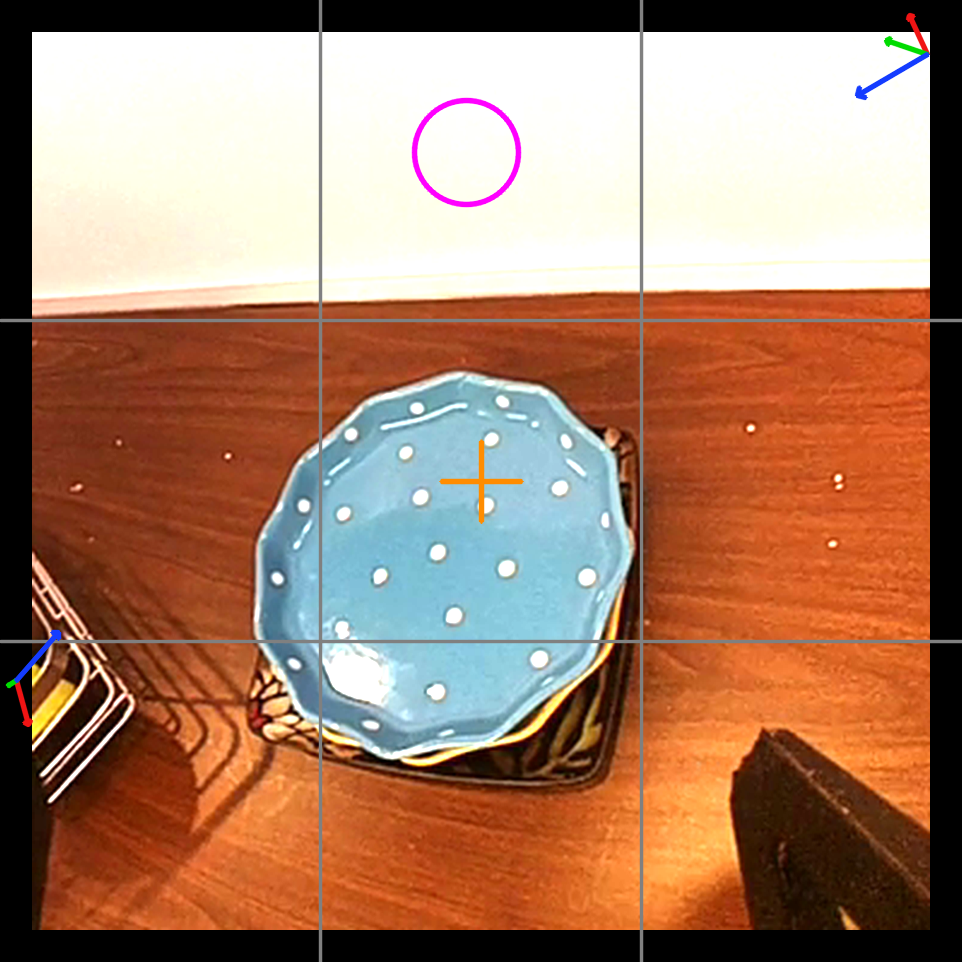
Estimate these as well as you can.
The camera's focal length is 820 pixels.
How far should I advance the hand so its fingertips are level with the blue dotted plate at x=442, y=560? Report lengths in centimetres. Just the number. 25.9
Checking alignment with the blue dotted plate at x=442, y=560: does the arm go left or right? right
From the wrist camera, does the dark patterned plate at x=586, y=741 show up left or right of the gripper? right
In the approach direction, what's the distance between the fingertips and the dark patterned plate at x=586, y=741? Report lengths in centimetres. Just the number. 17.4
